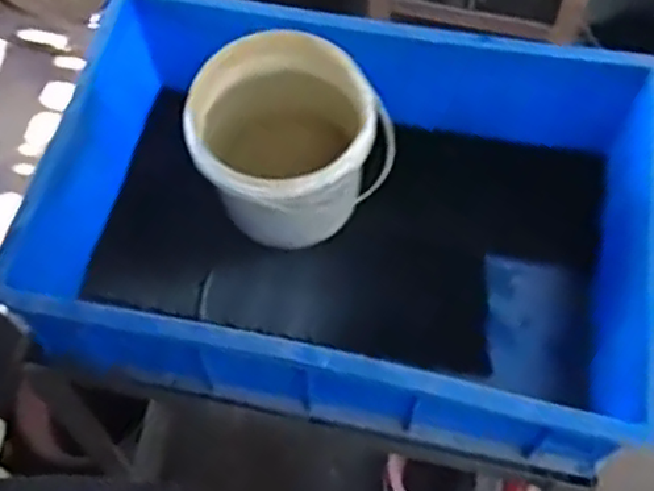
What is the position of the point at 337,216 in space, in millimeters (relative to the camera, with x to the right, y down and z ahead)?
(10, -28, 776)

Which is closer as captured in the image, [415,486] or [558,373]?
[558,373]

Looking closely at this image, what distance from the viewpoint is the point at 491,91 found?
79.0 centimetres

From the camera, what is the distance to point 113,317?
613mm

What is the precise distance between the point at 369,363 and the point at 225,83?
29.3 centimetres

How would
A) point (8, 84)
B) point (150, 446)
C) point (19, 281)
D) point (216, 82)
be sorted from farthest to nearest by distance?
point (8, 84), point (150, 446), point (216, 82), point (19, 281)

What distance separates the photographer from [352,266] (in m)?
0.79

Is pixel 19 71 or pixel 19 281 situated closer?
pixel 19 281

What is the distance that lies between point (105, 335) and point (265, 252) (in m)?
0.17

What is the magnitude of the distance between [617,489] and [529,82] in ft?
2.34

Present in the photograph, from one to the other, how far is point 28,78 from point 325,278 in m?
1.11

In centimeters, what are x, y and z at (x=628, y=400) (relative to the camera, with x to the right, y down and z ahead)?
(22.5, 11.6, 60.5)

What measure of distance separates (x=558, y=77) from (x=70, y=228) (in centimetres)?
47.5

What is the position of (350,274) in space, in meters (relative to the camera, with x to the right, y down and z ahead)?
(0.023, 0.028, 0.786)

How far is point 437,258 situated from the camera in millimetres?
805

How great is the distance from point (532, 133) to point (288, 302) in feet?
0.96

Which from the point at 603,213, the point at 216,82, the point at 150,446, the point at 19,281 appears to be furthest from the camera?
the point at 150,446

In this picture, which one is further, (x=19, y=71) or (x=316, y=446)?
(x=19, y=71)

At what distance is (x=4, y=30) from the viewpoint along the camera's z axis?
1679 millimetres

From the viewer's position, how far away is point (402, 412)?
69.2 cm

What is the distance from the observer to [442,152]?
0.82 meters

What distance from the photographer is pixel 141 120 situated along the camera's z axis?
849mm

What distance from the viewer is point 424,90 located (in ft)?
2.61
